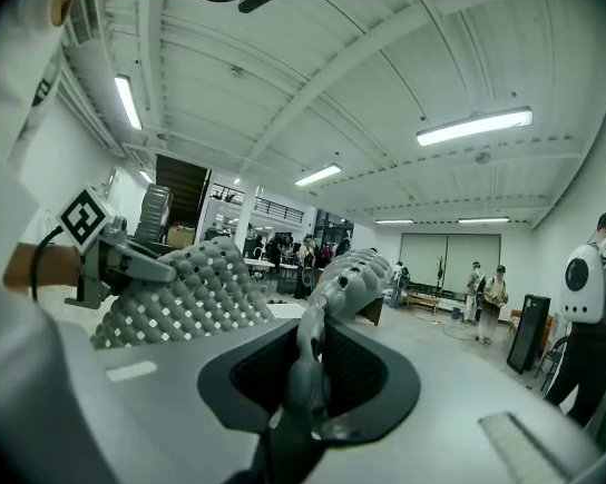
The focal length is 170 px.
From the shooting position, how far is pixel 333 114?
165.0 cm

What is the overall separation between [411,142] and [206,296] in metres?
2.601

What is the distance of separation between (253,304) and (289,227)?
5221 mm

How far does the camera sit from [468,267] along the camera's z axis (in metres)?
3.499

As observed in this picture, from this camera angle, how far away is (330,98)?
4.689ft

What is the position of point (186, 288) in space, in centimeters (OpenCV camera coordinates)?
(-18.1, 7.3, 23.1)

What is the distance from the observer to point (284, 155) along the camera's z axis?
2.786 m

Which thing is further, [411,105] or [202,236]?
[202,236]

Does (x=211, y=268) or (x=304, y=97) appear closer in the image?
(x=211, y=268)

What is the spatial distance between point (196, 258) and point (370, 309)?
2.897 meters

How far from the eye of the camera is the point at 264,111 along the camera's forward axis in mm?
1789

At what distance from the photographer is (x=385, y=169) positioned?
8.342 feet

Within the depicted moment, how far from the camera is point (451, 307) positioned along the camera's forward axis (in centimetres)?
374.5

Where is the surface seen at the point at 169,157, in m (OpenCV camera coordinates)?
(-3.024, -1.859, 2.998)

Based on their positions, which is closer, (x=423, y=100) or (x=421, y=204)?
(x=423, y=100)

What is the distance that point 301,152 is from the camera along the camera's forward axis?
2.628 m

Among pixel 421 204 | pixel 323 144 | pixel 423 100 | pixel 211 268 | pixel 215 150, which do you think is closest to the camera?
pixel 211 268

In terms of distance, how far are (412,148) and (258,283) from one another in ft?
13.652

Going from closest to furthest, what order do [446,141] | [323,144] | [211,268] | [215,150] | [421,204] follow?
1. [211,268]
2. [446,141]
3. [323,144]
4. [215,150]
5. [421,204]

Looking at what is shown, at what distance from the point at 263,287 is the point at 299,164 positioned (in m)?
2.959

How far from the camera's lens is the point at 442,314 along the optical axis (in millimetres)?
3746

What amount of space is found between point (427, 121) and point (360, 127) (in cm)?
80.3

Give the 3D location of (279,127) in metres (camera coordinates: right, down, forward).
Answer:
(-0.315, -1.416, 1.820)
